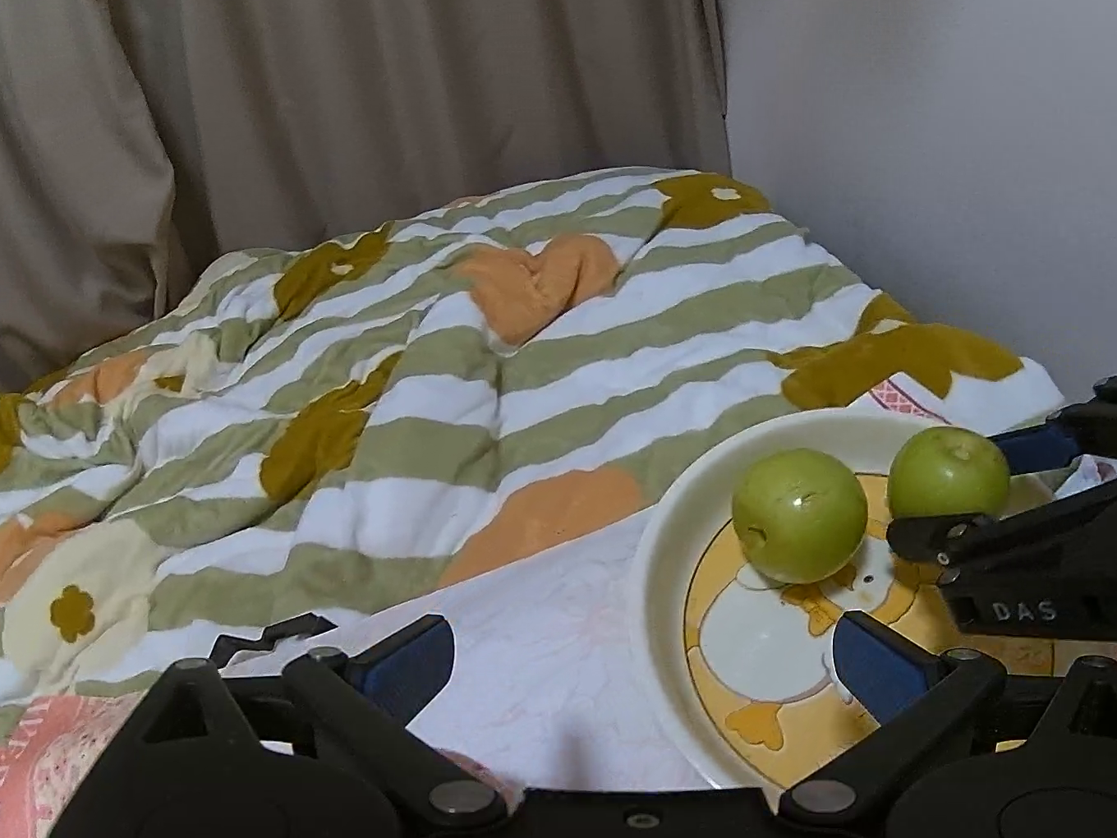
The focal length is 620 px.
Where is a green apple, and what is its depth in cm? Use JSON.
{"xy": [797, 504], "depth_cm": 23.0}
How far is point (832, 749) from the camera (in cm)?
20.5
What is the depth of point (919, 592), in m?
0.246
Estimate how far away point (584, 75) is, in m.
1.102
